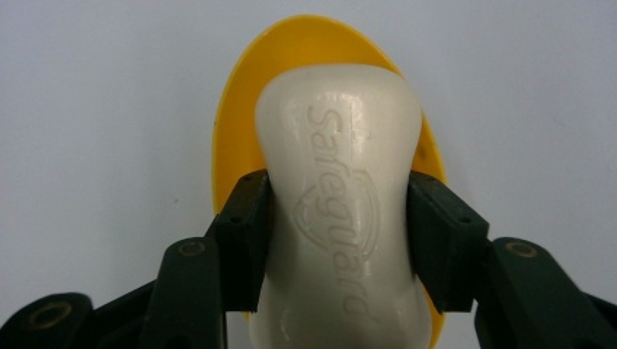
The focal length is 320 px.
How much is the distance from the white soap bar at (x=338, y=211) to the yellow dish at (x=236, y=131)? (in mm)
55

Along the viewing direction, how far away is the point at (x=565, y=186)? (in mm)
160

please estimate depth for the white soap bar at (x=338, y=211)
(in mm)
71

What distance is the yellow dish at (x=236, y=131) from the camera at? (in mm)
109

How far back from the lens is the point at (x=192, y=186)? (in mm)
152

How far is the point at (x=152, y=320) from the point at (x=296, y=138)? (in mm)
45

Any idea how far the point at (x=512, y=256) is from the point at (x=127, y=25)? (in mm)
190

Find the distance between the point at (x=565, y=186) and the point at (x=192, y=186). (in mm)
187

